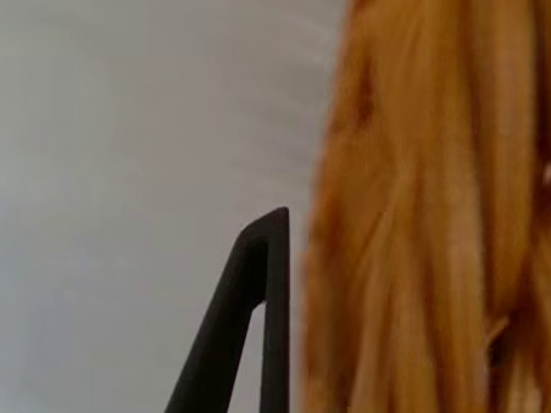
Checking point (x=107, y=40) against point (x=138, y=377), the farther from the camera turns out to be point (x=138, y=377).
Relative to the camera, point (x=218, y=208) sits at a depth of 17.8 cm.
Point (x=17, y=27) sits 15.4 cm from the camera.
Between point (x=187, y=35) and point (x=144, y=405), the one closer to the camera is point (x=187, y=35).
